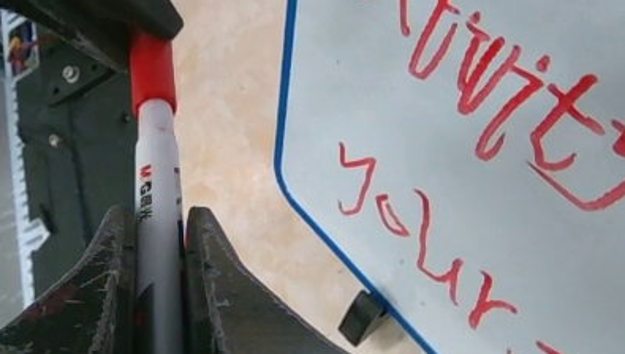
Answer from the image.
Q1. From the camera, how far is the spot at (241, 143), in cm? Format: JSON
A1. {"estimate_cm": 44.1}

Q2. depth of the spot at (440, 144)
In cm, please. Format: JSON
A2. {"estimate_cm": 26.7}

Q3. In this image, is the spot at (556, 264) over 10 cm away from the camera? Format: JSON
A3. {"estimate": true}

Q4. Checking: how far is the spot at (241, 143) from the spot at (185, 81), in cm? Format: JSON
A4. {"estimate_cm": 7.1}

